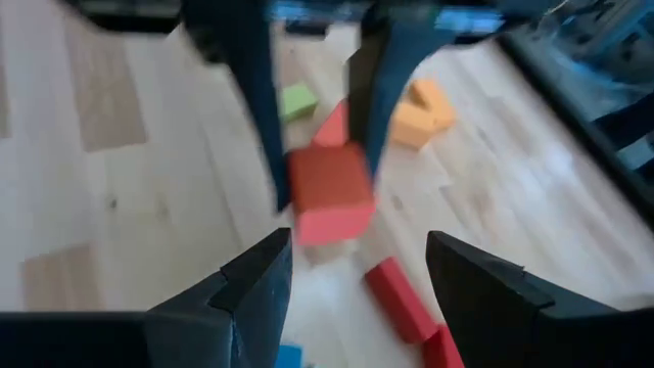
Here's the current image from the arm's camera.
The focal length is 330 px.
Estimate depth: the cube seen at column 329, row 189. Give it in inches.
4.9
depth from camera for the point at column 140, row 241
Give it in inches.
9.3
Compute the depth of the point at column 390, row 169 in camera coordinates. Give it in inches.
12.9
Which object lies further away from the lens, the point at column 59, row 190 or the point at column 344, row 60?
point at column 344, row 60
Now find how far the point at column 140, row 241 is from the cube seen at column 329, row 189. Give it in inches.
7.1
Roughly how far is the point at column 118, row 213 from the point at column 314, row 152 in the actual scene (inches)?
7.4
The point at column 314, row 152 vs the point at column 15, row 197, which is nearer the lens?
point at column 314, row 152
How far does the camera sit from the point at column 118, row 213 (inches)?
9.5
